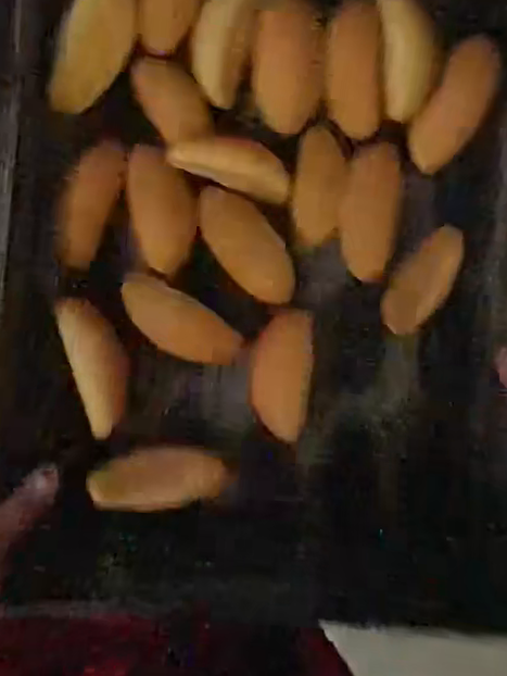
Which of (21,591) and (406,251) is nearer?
(21,591)

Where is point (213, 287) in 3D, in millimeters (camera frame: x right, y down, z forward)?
(-28, -36, 488)

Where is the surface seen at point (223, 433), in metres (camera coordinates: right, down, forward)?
(-0.021, 0.066, 0.487)

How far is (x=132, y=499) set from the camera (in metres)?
0.471

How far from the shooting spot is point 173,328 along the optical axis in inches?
19.13

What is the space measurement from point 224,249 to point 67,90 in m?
0.146

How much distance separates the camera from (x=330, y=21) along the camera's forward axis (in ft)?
1.514

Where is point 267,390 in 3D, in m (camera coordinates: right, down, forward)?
(0.010, 0.037, 0.491)

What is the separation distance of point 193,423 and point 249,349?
6.4cm

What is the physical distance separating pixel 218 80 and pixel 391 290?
0.620 ft

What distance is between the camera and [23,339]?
45.4 cm

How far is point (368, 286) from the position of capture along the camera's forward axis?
0.487 metres

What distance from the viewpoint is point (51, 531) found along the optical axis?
451mm

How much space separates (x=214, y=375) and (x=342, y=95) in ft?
0.708

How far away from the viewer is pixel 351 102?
0.471 m

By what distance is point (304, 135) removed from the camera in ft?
1.570

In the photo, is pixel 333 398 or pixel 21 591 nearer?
pixel 21 591

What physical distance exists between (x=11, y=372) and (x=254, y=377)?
16.1cm

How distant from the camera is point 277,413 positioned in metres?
0.488

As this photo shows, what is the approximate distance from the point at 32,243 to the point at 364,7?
27.6 cm
